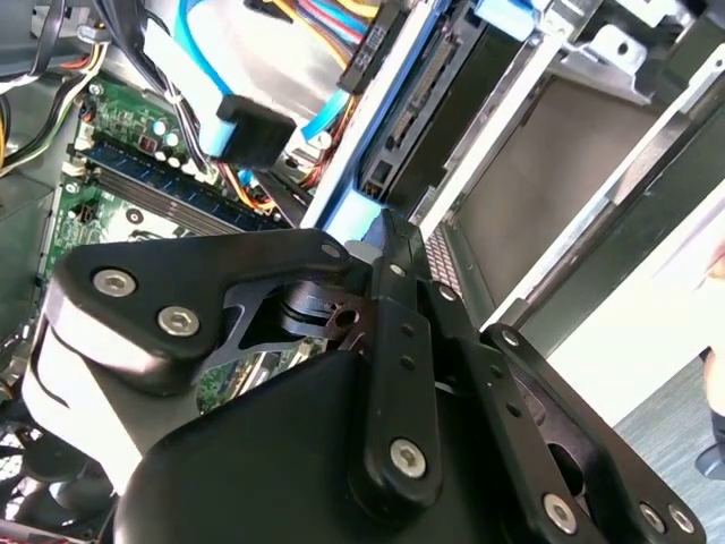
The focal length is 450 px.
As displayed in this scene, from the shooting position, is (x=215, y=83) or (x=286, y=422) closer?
(x=286, y=422)

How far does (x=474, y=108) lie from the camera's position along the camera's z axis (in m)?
0.15

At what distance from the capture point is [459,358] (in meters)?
0.10

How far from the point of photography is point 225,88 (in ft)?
0.31

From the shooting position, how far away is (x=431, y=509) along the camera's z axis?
0.07 metres

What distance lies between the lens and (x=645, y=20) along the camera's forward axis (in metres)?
0.12

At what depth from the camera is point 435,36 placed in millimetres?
143

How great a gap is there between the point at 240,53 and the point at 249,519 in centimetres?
28.6

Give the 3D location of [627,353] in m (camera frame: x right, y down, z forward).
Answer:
(0.234, 0.074, 0.392)

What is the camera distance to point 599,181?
17.6 centimetres

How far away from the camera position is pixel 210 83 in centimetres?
9.3

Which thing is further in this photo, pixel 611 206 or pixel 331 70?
pixel 331 70

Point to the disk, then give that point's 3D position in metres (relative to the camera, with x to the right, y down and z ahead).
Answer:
(421, 108), at (0.020, -0.053, 0.147)

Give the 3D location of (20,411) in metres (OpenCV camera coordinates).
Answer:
(-0.241, 0.101, 0.314)

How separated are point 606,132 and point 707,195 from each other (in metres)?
0.06

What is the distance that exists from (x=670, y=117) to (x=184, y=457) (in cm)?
15.5

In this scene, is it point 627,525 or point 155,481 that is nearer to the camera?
point 155,481

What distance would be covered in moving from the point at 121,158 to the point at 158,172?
0.074 feet
